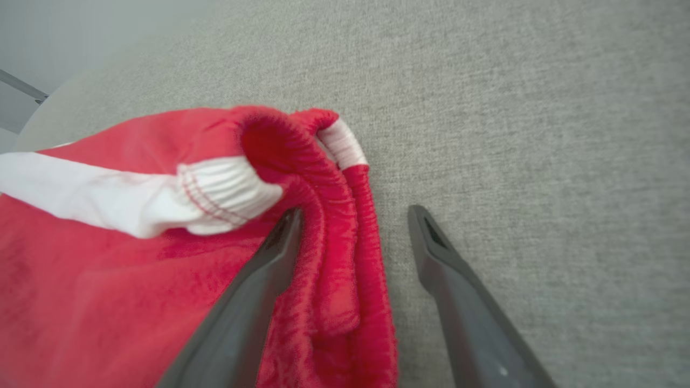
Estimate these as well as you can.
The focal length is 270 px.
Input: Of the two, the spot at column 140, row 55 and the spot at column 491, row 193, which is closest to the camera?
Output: the spot at column 491, row 193
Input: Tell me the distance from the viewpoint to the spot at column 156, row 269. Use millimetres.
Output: 107 mm
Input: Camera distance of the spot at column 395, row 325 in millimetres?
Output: 88 mm
